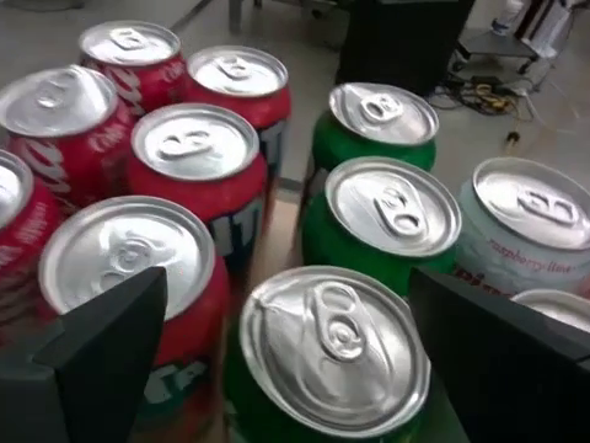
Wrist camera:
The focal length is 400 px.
Prompt: Give the depth of the surface at (504,369) relative to the camera. Use a full sentence.
Response: The z-distance from the camera to the surface at (504,369) is 7.7 centimetres.

Prompt: So how far away from us is the surface at (443,20) in this picture? Use a full sentence.
Response: The image puts the surface at (443,20) at a depth of 212.9 centimetres.

Prompt: Which has the larger depth value, the surface at (577,46) or the surface at (273,265)? Use a full sentence.
Response: Of the surface at (577,46) and the surface at (273,265), the one with the larger depth is the surface at (577,46).

Prompt: Would the surface at (435,95) be more than 100 centimetres from the camera in this shot? Answer yes or no.
Response: yes

Prompt: Taking depth into account, what's the distance between the surface at (140,208) and the surface at (273,265)? Use a full sentence.
Response: The direct distance between the surface at (140,208) and the surface at (273,265) works out to 14.7 centimetres.

Prompt: Of the two, the surface at (140,208) and the surface at (212,91), which one is farther back? Use a full sentence.
Response: Of the pair the surface at (140,208) and the surface at (212,91), the one farther out is the surface at (212,91).

Prompt: How far do you reckon the surface at (212,91) is from the surface at (504,369)? Use a full sentence.
Response: A string stretched from the surface at (212,91) to the surface at (504,369) would measure 17.1 centimetres.

